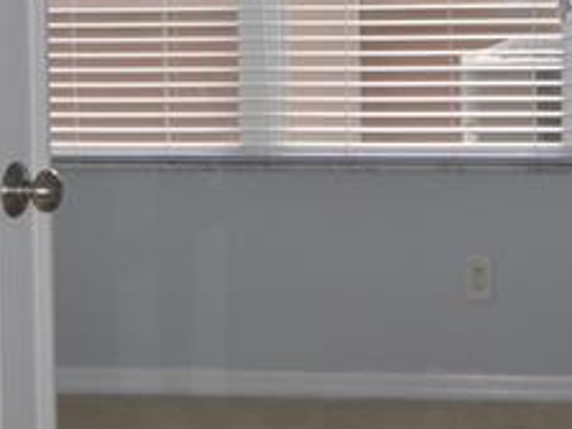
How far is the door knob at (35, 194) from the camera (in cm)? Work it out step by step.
Endpoints: (0, 190), (64, 190)
Physical span ≈ 8.1 cm
Span in the image = 64 - 0 = 64 px
Focal length ≈ 1470 px
Depth = focal length * physical span / span in the image = 1470 * 8.1 / 64 = 186.0 cm
